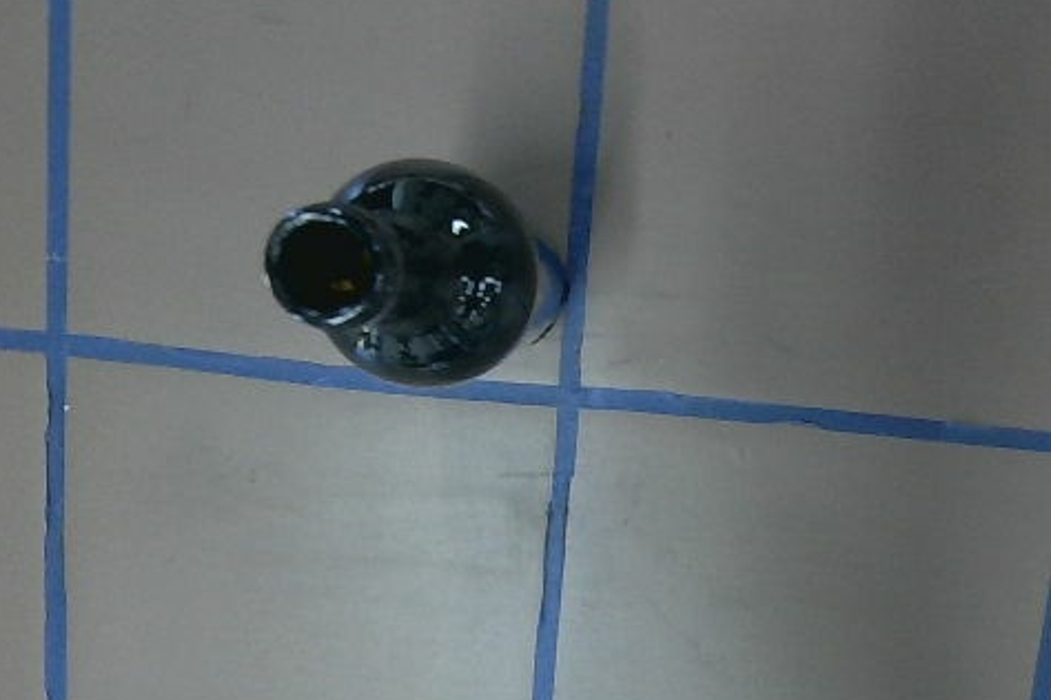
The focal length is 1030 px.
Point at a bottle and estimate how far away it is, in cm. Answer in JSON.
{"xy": [422, 275], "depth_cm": 28.9}
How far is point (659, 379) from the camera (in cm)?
47.6
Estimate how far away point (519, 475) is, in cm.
48.5
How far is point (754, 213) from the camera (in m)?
0.46
